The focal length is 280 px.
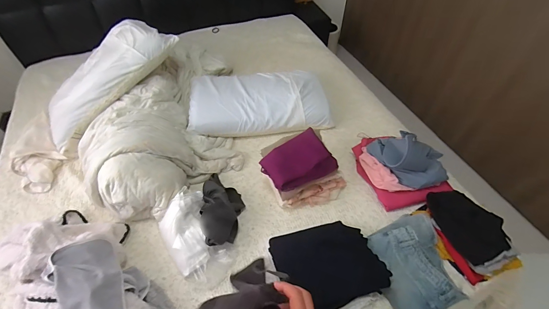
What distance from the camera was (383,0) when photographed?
79.93 inches

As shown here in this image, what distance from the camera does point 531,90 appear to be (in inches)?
56.20

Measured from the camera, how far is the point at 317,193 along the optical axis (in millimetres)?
1058

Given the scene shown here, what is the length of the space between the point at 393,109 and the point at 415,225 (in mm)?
1200

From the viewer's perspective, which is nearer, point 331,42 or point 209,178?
point 209,178

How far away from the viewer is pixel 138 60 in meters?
1.196

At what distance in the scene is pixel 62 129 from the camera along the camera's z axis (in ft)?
3.801

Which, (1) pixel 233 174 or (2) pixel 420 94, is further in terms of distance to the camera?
(2) pixel 420 94

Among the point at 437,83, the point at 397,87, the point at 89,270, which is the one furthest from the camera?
the point at 397,87

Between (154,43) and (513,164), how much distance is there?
196.3 centimetres

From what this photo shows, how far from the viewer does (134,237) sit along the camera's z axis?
103.1cm

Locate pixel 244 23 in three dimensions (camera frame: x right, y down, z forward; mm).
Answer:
(-216, -951, 2058)

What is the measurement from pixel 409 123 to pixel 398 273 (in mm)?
1306

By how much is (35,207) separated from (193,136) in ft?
2.111

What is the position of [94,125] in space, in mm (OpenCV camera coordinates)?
(-720, -116, 1136)

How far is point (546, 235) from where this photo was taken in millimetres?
1515

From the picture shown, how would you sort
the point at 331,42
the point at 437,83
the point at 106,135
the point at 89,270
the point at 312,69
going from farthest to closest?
the point at 331,42 → the point at 437,83 → the point at 312,69 → the point at 106,135 → the point at 89,270

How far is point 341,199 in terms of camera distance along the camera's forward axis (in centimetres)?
111.1

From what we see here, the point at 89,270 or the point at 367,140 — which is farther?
the point at 367,140

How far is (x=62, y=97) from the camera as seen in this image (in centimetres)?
124.8

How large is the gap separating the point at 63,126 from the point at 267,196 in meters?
0.879

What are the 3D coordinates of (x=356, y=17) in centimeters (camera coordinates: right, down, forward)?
(66.7, -111.9, 231.2)

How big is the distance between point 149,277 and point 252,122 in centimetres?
71.1
